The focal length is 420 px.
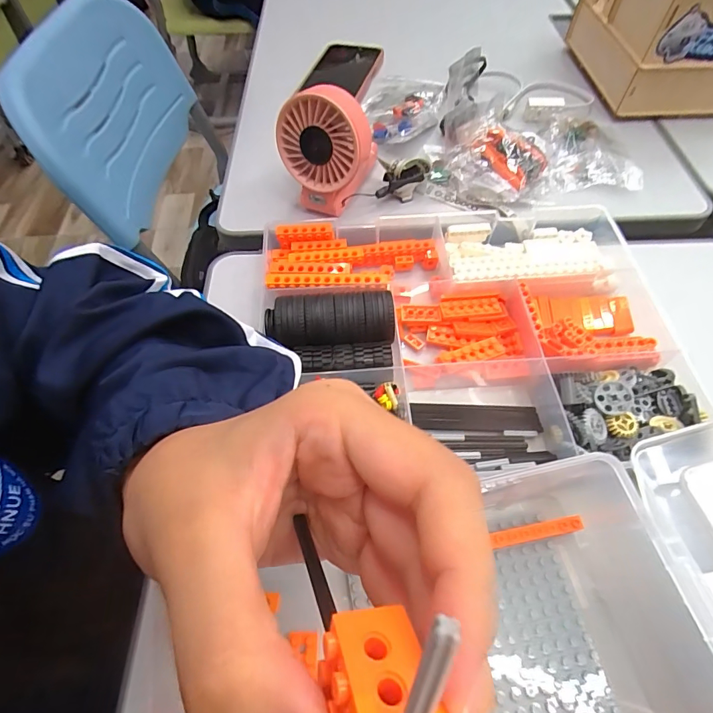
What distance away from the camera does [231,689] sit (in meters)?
0.077

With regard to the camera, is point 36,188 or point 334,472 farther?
point 36,188

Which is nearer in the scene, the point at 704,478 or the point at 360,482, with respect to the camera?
the point at 360,482

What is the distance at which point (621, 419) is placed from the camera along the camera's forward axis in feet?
0.945

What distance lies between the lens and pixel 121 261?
11.61 inches

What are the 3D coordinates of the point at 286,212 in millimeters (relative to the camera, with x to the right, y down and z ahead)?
(-72, -147, 435)

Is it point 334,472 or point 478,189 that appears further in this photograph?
point 478,189

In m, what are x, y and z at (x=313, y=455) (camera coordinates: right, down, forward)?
(-0.012, 0.027, 0.114)

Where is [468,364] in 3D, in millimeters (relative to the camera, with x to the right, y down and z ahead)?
(84, 6, 318)

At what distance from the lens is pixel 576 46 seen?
0.579 meters

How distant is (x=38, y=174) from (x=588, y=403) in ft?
5.249

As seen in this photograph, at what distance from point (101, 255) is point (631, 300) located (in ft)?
1.328

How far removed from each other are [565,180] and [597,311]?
17.9 cm

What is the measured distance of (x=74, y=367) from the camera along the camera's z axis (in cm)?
24.2

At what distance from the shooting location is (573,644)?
0.767ft

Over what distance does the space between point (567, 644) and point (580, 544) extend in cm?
5.6

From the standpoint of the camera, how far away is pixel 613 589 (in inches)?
9.86

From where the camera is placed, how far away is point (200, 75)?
1.471 m

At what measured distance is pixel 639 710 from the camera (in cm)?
22.2

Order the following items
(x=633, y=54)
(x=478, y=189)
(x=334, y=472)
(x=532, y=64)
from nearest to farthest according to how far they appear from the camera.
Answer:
(x=334, y=472) → (x=478, y=189) → (x=633, y=54) → (x=532, y=64)

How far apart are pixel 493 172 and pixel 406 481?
0.407 meters

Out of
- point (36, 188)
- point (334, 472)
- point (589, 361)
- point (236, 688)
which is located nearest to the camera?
point (236, 688)

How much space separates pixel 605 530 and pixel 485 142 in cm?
37.5
